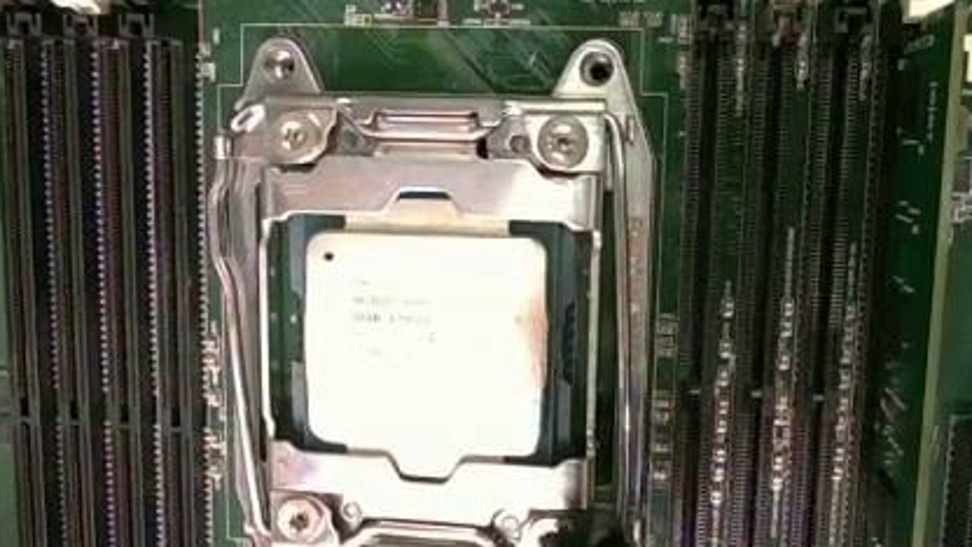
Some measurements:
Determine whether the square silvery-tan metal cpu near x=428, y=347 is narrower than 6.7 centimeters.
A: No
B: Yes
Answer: B: Yes
